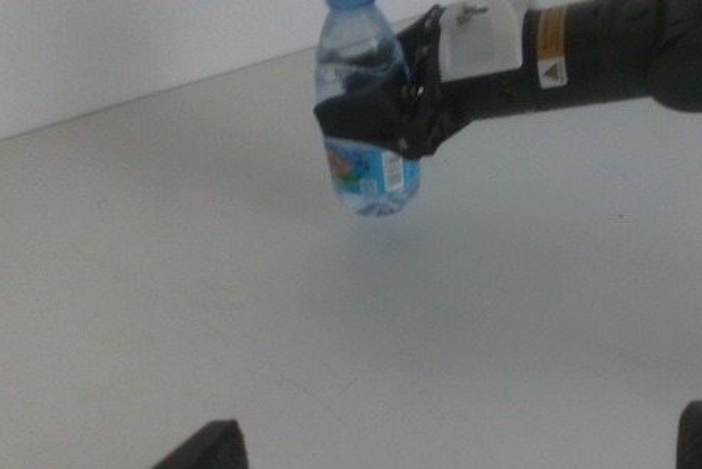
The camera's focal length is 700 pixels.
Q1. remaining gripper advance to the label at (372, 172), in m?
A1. 0.358 m

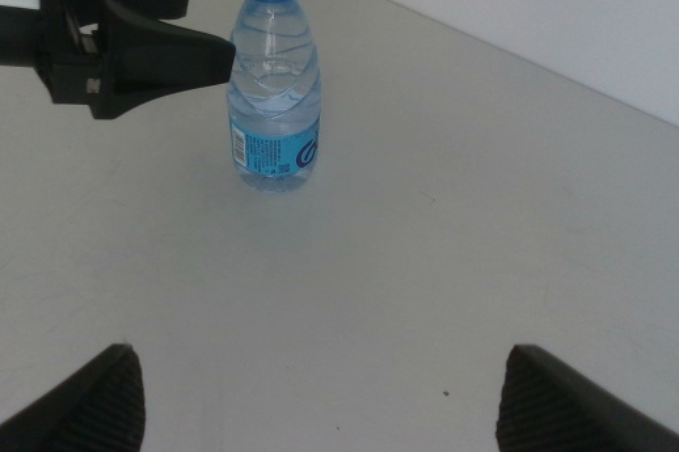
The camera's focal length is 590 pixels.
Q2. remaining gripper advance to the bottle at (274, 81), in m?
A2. 0.279 m

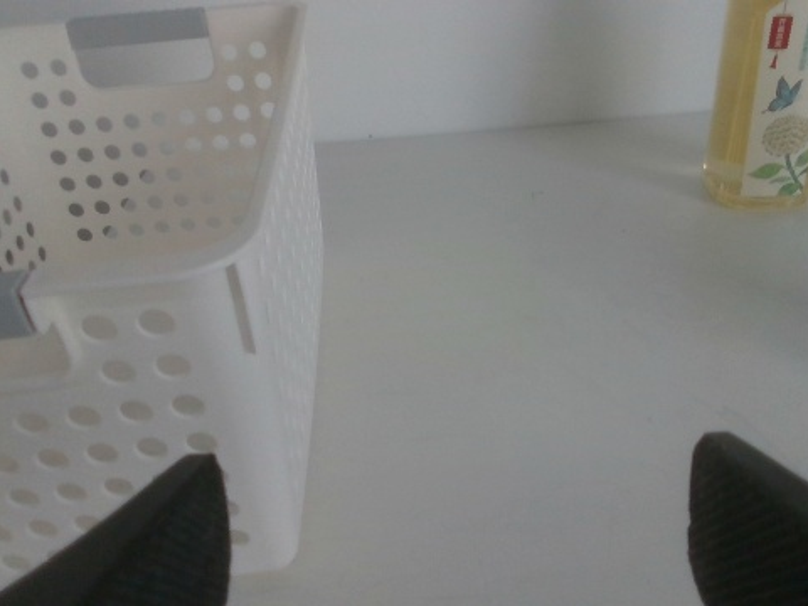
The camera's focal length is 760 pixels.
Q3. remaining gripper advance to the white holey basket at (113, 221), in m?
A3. 0.340 m

